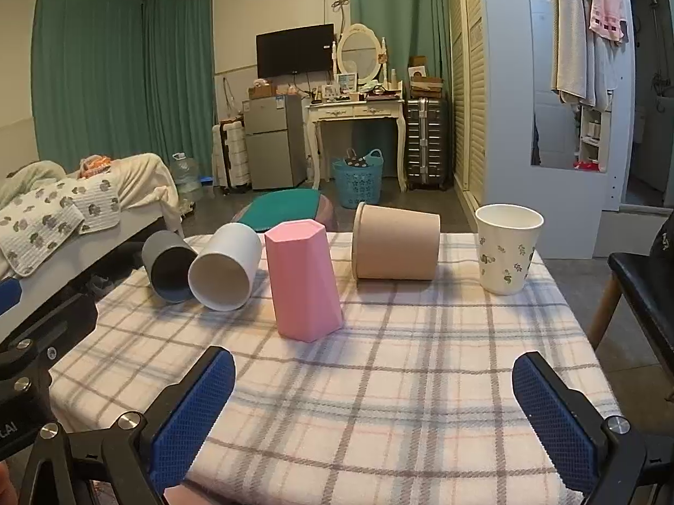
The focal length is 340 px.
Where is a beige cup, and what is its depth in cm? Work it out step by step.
Position in the image: (395, 243)
Opposite edges: (352, 239), (438, 247)
Span in the image = sqrt((438 - 352)^2 + (247 - 239)^2) = 86 px
Physical span ≈ 8.7 cm
Depth = focal length * physical span / span in the image = 340 * 8.7 / 86 = 34.4 cm
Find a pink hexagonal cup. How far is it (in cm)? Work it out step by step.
Position in the image: (308, 309)
Opposite edges: (290, 221), (313, 340)
Span in the image = sqrt((313 - 290)^2 + (340 - 221)^2) = 121 px
Physical span ≈ 10.7 cm
Depth = focal length * physical span / span in the image = 340 * 10.7 / 121 = 30.1 cm
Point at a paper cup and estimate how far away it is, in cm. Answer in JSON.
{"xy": [509, 229], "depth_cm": 29.9}
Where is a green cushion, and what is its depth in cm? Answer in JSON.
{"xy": [271, 209], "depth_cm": 78.2}
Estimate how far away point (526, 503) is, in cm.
13.8
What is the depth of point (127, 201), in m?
1.262
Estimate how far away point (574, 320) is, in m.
0.285
